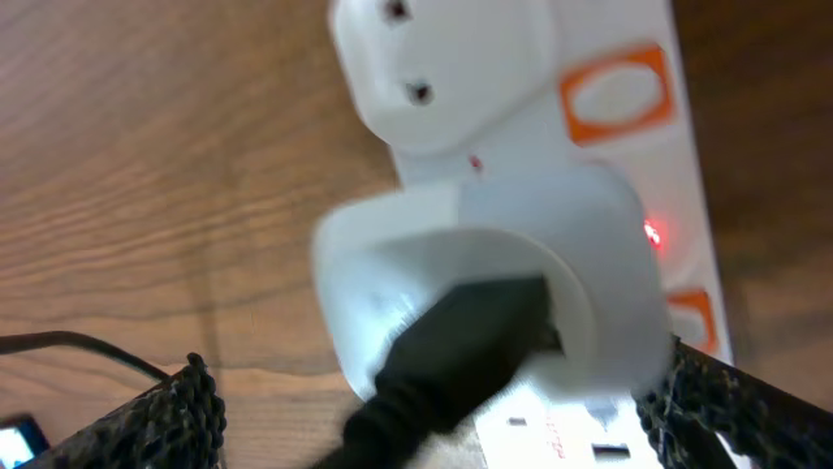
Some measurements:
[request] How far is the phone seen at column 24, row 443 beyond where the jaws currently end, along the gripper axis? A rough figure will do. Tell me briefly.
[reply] Something like 14 centimeters.
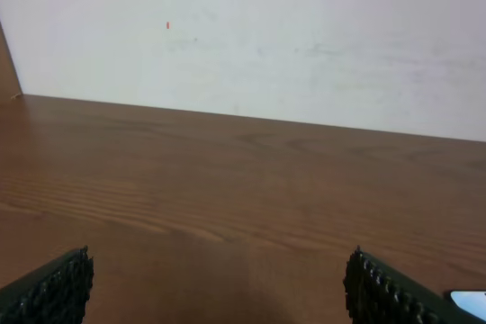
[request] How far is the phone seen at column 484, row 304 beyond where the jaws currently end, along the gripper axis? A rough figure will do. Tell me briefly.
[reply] Something like 11 centimeters.
